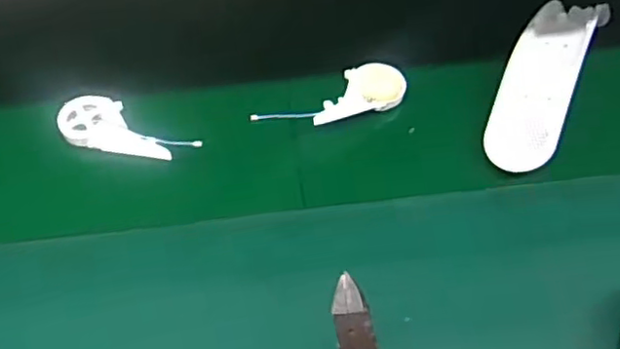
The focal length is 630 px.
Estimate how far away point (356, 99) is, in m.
0.50
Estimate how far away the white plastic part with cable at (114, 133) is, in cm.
50.1
